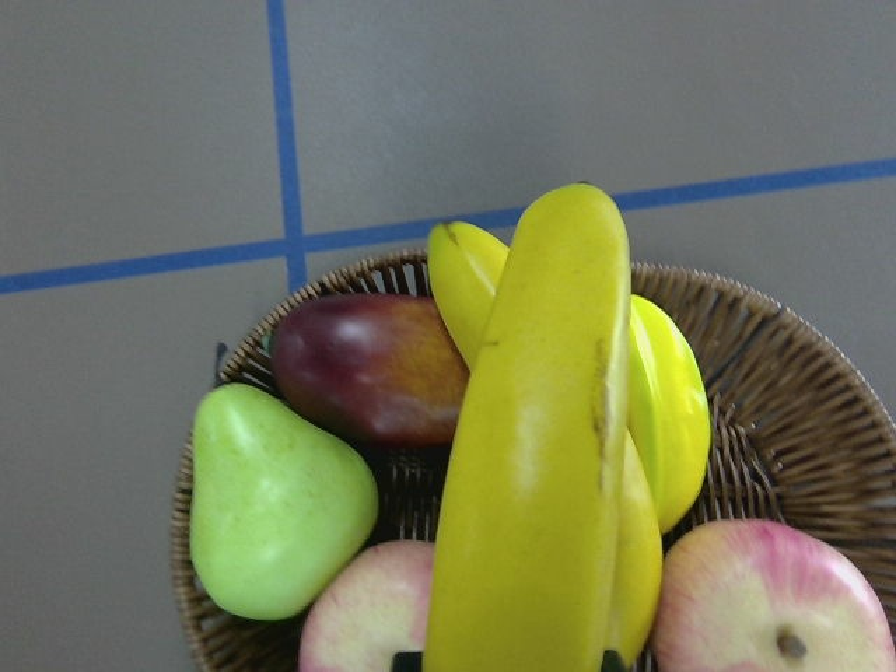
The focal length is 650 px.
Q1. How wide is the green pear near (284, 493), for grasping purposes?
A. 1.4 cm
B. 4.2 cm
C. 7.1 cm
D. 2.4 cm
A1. C. 7.1 cm

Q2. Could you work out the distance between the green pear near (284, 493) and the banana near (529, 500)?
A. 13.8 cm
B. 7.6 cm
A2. A. 13.8 cm

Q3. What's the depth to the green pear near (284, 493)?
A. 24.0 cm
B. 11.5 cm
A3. A. 24.0 cm

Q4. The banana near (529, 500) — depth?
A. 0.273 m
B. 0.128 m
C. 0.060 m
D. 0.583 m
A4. B. 0.128 m

